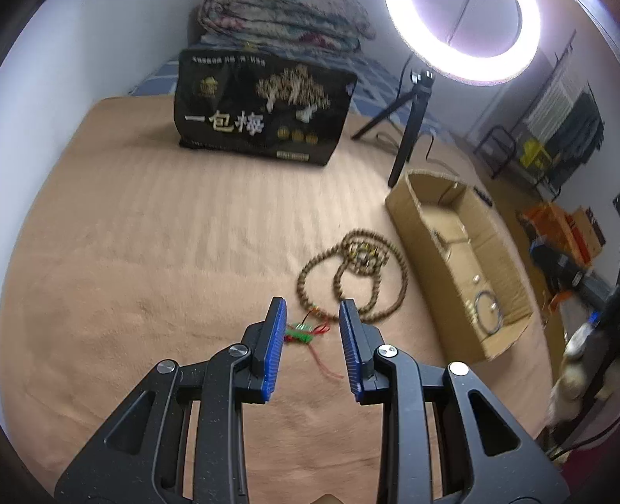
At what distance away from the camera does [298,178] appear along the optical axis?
32.0 cm

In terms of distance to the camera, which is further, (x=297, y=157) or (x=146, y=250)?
(x=297, y=157)

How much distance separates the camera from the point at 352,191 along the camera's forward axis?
336mm

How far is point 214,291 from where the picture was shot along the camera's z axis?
0.214 m

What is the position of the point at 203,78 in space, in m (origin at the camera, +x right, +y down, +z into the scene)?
(-0.135, -0.217, 0.223)

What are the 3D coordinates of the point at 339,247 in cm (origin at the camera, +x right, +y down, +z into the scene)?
(3.3, -0.5, 27.0)

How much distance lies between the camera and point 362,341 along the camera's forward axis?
84 mm

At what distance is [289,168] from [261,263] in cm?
15.6

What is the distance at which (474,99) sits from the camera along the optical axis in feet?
4.425

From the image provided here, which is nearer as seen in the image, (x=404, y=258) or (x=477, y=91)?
(x=404, y=258)

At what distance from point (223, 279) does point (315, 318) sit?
0.318ft

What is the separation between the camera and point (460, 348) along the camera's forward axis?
0.216 meters

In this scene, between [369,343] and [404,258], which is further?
[404,258]

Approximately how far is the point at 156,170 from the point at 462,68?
0.459 m

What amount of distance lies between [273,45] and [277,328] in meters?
1.091

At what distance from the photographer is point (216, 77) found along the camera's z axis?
0.226 m

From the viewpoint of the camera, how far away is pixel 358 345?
0.083 metres

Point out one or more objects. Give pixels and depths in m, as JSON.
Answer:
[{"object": "box", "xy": [459, 263], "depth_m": 0.319}, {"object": "brown beads", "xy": [351, 277], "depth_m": 0.262}]
